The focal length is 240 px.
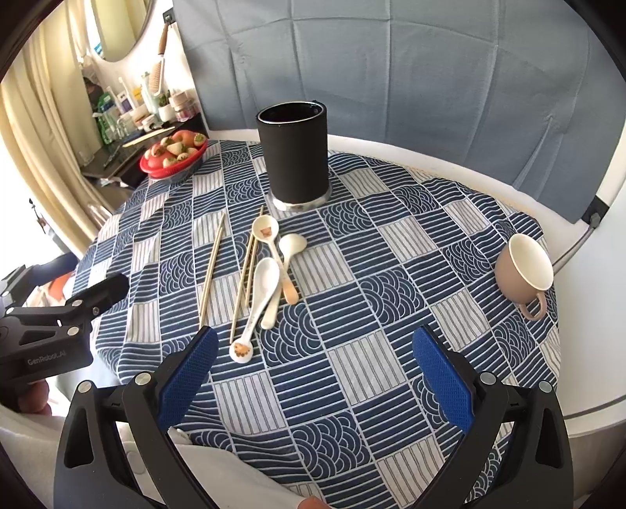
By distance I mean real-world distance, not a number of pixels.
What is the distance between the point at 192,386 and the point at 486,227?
47.8 cm

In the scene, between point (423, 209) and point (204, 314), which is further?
point (423, 209)

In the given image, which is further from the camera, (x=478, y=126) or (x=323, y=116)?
(x=478, y=126)

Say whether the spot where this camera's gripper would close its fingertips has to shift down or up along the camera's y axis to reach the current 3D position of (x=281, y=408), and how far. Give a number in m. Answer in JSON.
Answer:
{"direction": "down", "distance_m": 0.133}

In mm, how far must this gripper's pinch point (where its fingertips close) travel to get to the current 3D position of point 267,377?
172

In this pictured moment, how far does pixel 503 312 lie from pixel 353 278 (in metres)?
0.242

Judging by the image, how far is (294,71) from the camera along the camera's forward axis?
433 mm

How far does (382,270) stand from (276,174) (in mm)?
219

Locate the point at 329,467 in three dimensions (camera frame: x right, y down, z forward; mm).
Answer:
(19, 227, 191)

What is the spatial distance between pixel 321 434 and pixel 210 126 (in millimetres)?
863

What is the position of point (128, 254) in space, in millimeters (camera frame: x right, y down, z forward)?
(-373, -11, 385)

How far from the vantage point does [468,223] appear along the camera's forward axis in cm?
36.9

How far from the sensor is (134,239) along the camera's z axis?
1.310 feet

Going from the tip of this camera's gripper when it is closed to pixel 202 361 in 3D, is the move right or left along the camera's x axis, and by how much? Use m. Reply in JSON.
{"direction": "left", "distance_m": 0.050}

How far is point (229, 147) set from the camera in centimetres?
56.5

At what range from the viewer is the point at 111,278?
0.117 metres

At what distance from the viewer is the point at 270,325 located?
0.291 m

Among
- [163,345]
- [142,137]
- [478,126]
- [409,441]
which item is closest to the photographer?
[409,441]

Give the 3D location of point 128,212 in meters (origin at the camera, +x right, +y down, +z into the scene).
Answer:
(-0.462, -0.120, 0.467)

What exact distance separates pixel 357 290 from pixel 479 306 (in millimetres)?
186

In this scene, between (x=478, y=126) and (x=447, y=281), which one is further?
(x=478, y=126)

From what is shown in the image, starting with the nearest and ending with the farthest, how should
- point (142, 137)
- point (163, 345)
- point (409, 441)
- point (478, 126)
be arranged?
1. point (409, 441)
2. point (163, 345)
3. point (478, 126)
4. point (142, 137)

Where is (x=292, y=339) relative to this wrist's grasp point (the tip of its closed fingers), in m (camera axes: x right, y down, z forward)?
(-0.026, 0.061, 0.155)

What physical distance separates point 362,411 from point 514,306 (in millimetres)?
281

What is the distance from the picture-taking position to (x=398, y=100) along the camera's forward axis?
1.326 feet

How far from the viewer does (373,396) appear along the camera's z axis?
0.236 m

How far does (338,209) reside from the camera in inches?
15.95
